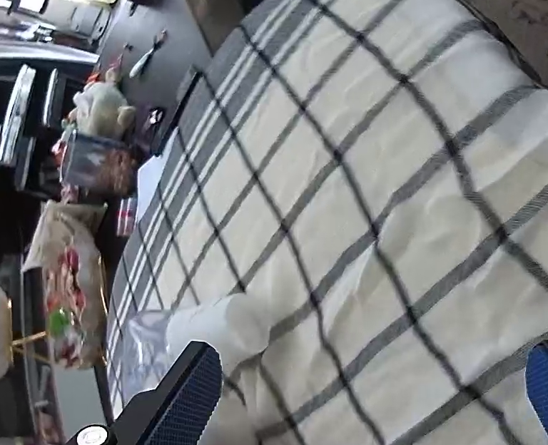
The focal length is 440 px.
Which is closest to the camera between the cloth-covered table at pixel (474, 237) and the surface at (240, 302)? The cloth-covered table at pixel (474, 237) is closest.
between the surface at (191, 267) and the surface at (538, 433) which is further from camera That's the surface at (191, 267).
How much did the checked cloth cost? Can't tell from the photo.
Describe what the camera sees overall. A cream cloth with a dark grid pattern and striped border fills most of the view, with a white roll and some clear plastic resting on it near the gripper. Beyond its edge on the left is a cluttered area with a light-colored bag, a clear container, a can and a plush toy. The picture is tilted and somewhat blurry.
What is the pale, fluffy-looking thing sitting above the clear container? It looks like a small stuffed toy.
